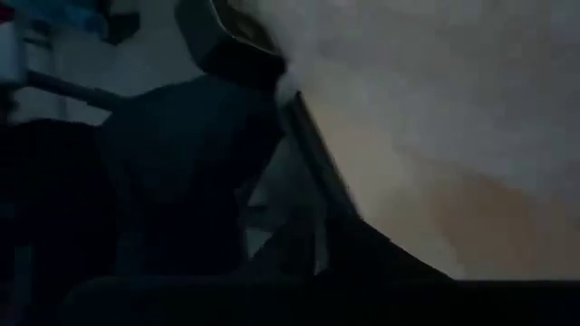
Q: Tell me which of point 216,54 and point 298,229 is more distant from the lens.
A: point 216,54
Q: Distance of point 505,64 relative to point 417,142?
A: Approximately 1.9 inches.
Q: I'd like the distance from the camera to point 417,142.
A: 5.7 inches from the camera.
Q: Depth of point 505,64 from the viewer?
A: 5.0 inches or so.
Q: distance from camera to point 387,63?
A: The camera is 6.1 inches from point 387,63.
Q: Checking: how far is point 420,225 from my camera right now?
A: About 5.6 inches.
